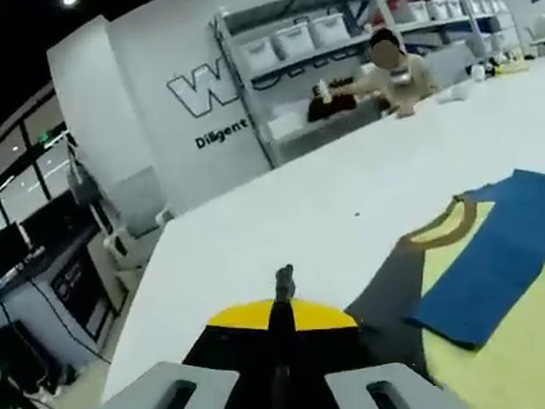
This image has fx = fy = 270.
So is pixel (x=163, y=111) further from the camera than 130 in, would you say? No.
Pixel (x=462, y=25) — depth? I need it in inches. It's roughly 94.5 in from the lens.
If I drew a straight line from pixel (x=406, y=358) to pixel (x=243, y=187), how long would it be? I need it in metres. It's about 0.854 m.
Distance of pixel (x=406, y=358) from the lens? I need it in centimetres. About 18.8 cm.
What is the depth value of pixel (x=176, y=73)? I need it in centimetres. Roughly 228.1 cm from the viewpoint.
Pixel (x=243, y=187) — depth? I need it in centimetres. Close to 98.9 cm.
